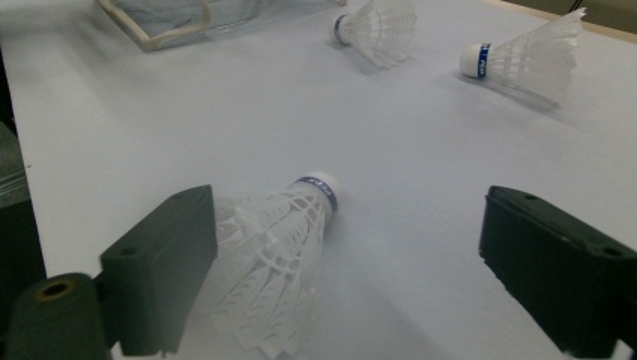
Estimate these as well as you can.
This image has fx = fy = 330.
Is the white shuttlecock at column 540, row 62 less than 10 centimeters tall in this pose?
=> Yes.
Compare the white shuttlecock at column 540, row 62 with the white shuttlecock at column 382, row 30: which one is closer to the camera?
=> The white shuttlecock at column 540, row 62.
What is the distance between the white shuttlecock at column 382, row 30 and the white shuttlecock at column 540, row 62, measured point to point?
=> 12.7 centimeters.
